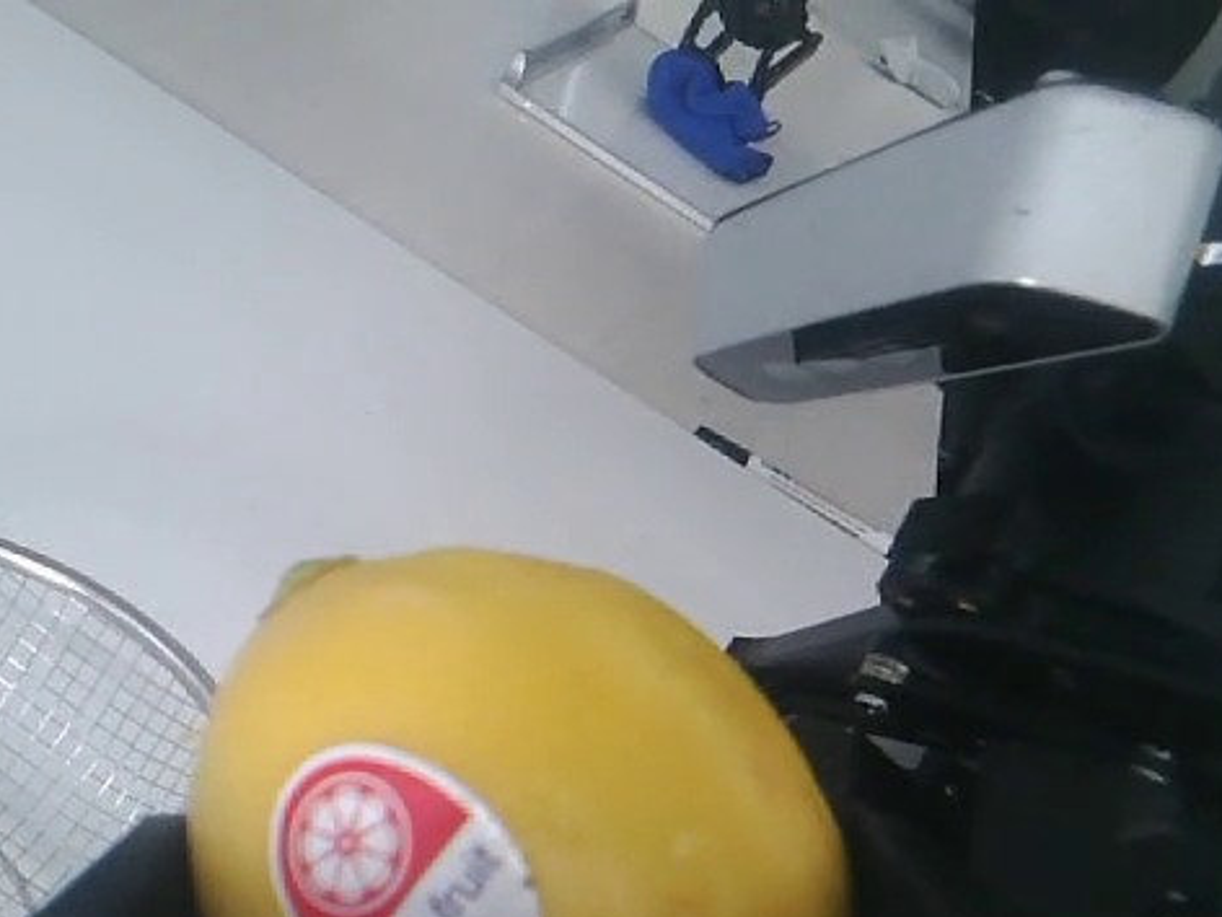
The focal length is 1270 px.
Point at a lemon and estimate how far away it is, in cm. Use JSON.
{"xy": [524, 882], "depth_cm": 9.1}
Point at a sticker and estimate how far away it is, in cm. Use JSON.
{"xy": [402, 882], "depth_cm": 9.1}
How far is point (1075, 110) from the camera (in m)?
0.138
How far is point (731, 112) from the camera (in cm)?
112.5
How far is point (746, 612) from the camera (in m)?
0.629
